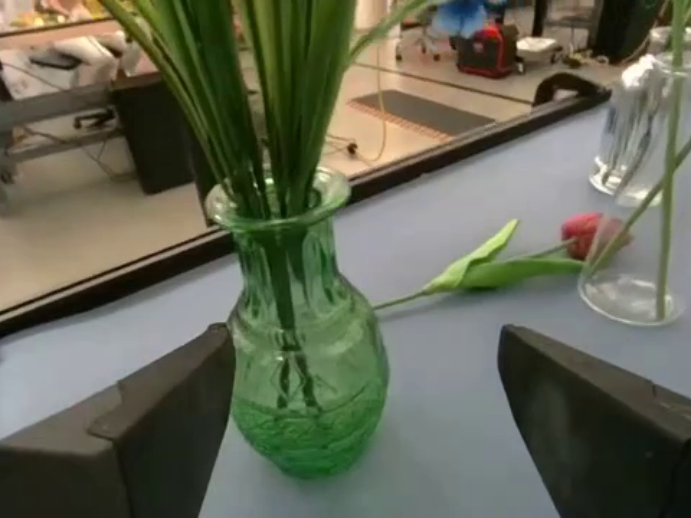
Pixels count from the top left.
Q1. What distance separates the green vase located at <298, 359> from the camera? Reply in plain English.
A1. 0.17 metres or so.

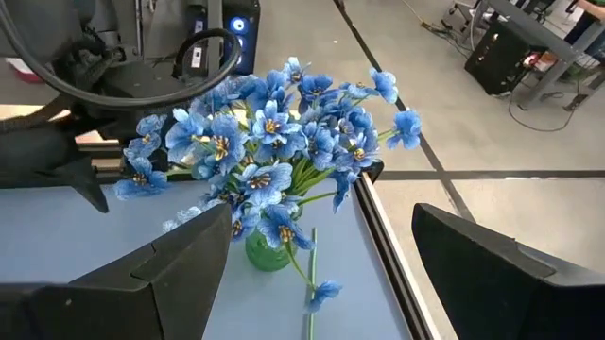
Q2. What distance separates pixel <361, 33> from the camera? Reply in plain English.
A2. 3.17 metres or so.

